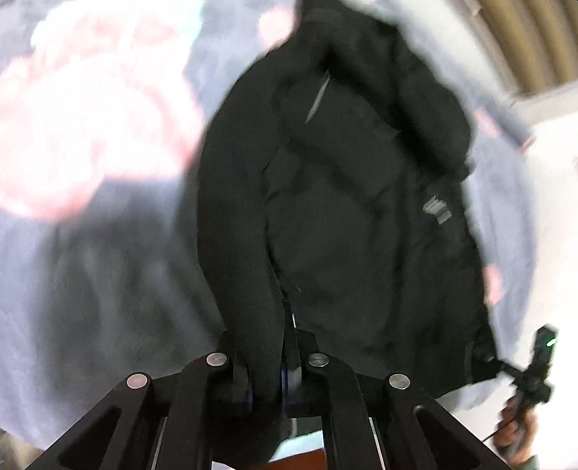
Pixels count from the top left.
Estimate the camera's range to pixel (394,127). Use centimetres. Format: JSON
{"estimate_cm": 27}

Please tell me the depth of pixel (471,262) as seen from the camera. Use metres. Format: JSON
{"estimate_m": 0.31}

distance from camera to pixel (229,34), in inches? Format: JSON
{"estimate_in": 9}

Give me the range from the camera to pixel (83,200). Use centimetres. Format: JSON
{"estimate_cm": 12}

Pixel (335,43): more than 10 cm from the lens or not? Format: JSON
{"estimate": true}

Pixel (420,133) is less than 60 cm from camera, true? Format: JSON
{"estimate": true}

